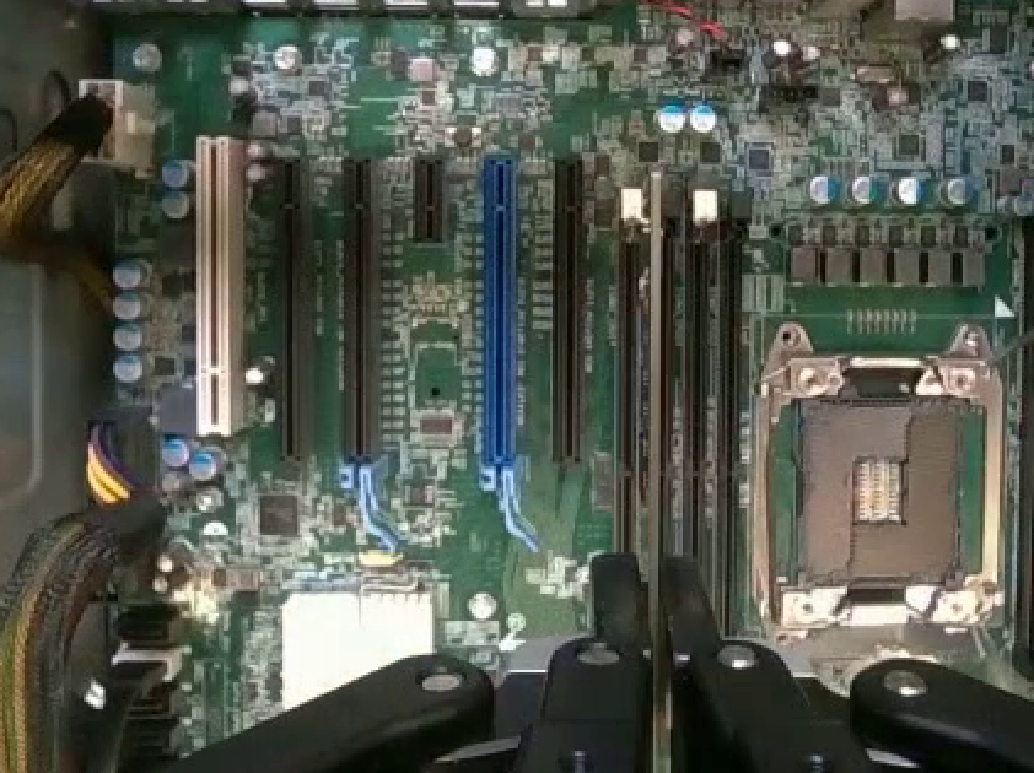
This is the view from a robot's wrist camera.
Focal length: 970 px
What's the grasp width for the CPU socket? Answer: Something like 77 millimetres.
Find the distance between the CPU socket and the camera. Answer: Roughly 296 millimetres.
